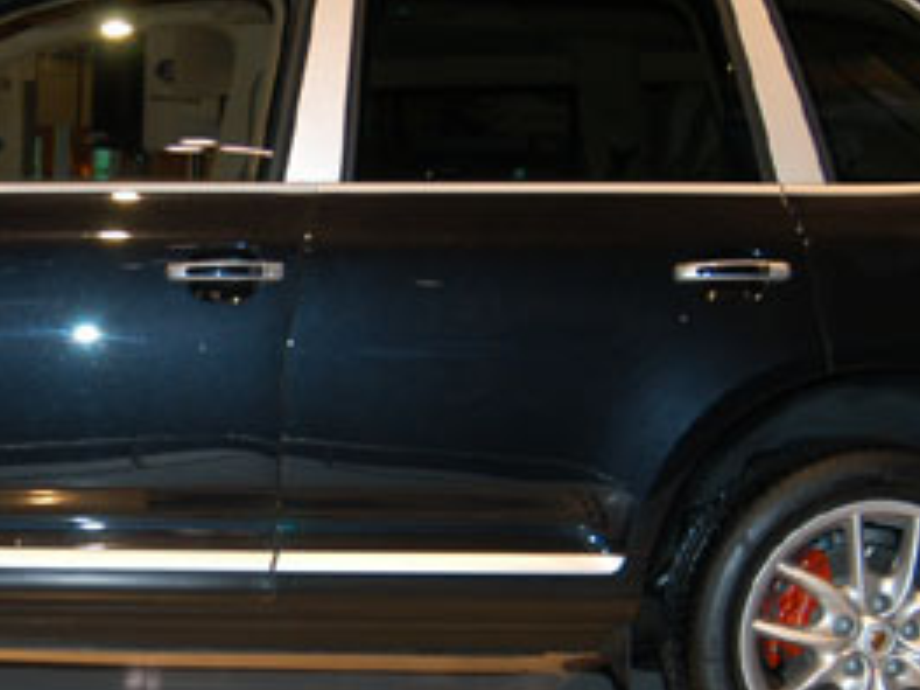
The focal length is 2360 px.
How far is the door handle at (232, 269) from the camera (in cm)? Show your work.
Endpoints: (166, 271), (285, 271)
True size ≈ 21.9 cm
Size in the image = 285 − 166 = 119 px
Depth = focal length × true size ÷ size in the image = 2360 × 21.9 ÷ 119 = 434.3 cm
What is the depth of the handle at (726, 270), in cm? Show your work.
Endpoints: (673, 272), (792, 272)
True size ≈ 22.0 cm
Size in the image = 792 − 673 = 119 px
Depth = focal length × true size ÷ size in the image = 2360 × 22.0 ÷ 119 = 436.3 cm
